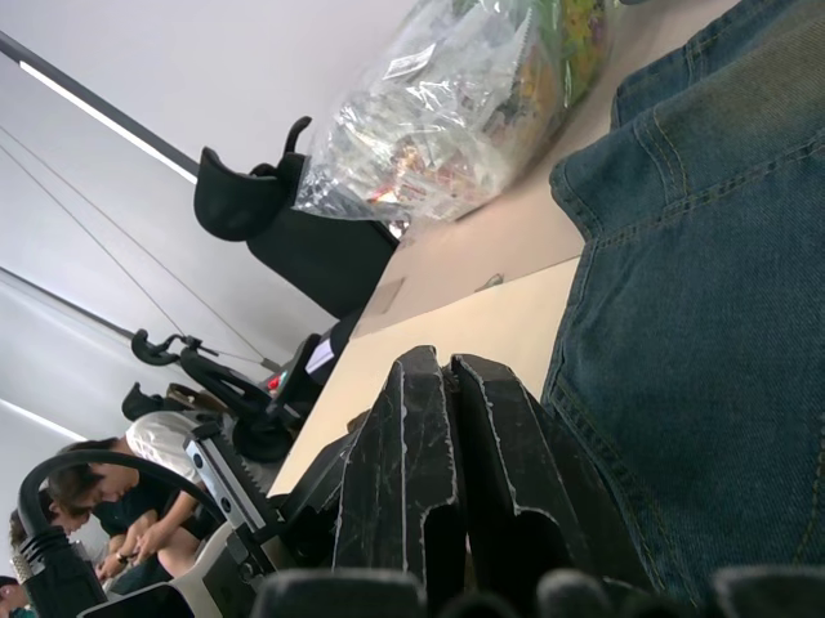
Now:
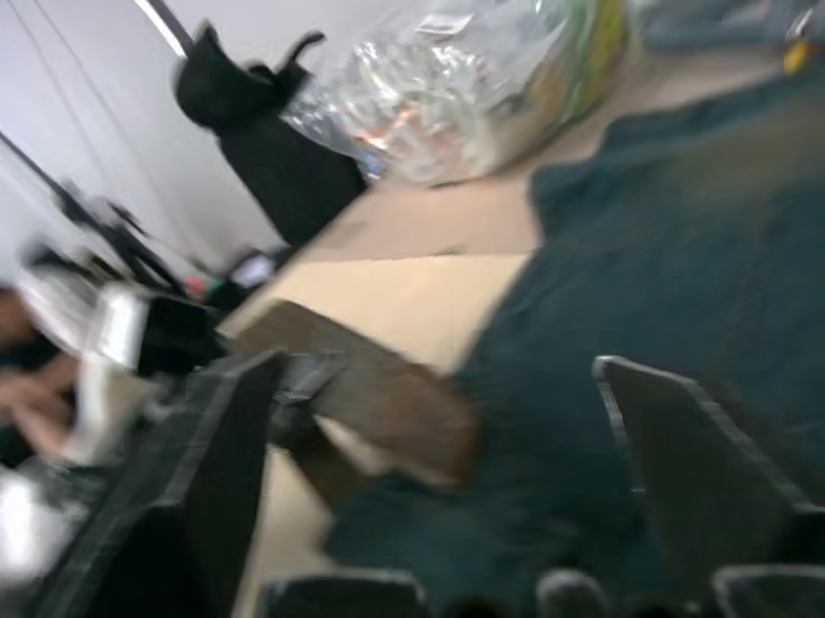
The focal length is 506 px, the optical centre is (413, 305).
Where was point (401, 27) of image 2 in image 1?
[371, 81]
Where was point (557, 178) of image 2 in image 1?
[579, 167]
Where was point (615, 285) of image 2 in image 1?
[688, 261]
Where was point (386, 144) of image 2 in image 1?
[397, 196]
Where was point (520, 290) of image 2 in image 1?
[582, 300]
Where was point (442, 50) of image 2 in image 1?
[417, 87]
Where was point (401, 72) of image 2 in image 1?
[386, 123]
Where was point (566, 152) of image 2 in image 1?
[580, 138]
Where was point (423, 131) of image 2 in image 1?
[428, 171]
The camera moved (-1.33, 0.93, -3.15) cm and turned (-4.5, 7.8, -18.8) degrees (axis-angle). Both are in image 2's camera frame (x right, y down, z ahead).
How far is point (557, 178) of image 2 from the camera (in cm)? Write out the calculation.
In image 1: (579, 167)
Lens distortion: small
Corrected for the turn = (579, 167) rotated by (4.5, -7.8, 18.8) degrees = (550, 180)
Shift in x = 550 − 557 = -7 px, too small to triangulate
Depth by eye ≈ 36.0 cm
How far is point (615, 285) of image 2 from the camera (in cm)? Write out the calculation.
In image 1: (688, 261)
Lens distortion: small
Corrected for the turn = (688, 261) rotated by (4.5, -7.8, 18.8) degrees = (612, 301)
Shift in y = 301 − 285 = 16 px
Pixels from centre = 301 − 305 = -4 px
Depth = (focal length × move down − pixels from centre × move ahead) / shift = (506 × 0.93 − (-4) × (-3.15)) / 16 = (470.58 − 12.6) / 16 = 457.98 / 16 = 28.6 cm
